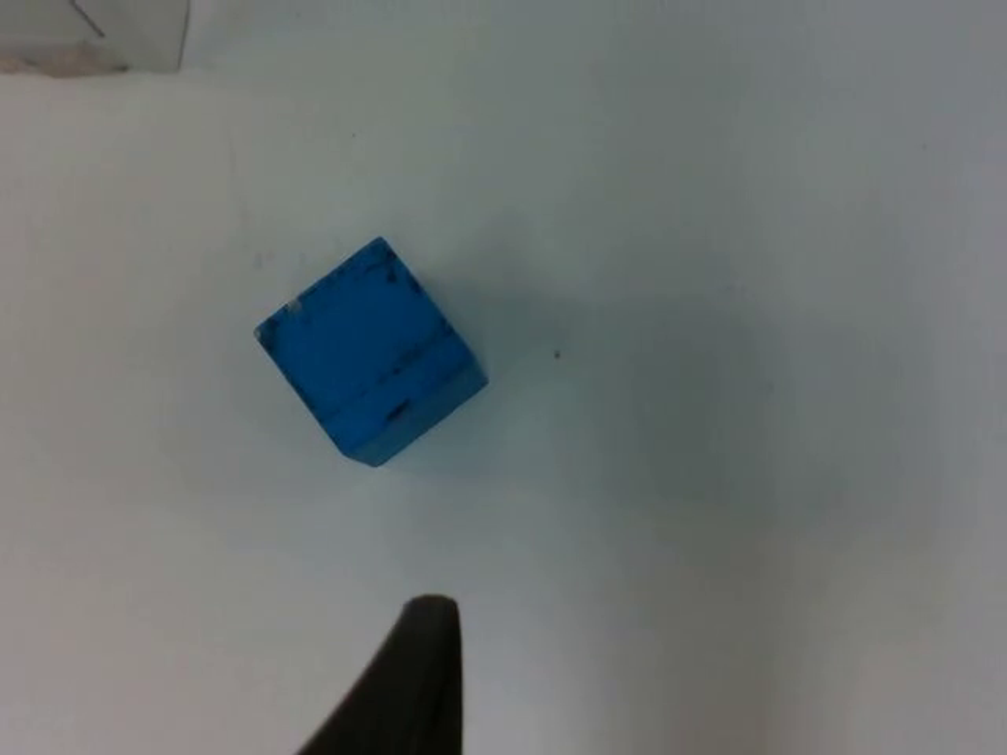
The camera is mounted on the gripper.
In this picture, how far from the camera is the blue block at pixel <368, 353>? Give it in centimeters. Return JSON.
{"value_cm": 28.6}
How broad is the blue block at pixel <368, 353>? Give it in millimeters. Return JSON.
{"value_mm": 48}
